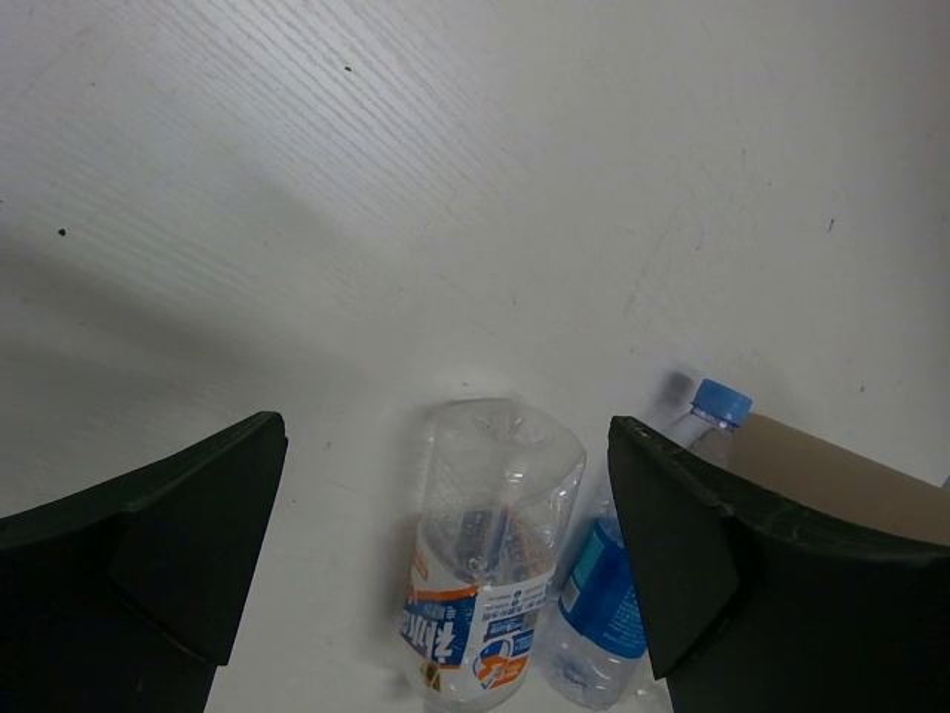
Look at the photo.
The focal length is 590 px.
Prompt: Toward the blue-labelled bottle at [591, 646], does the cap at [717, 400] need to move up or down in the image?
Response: Down.

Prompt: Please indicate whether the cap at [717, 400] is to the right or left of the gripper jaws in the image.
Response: Right.

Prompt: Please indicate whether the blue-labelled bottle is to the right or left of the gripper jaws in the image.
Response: Right.

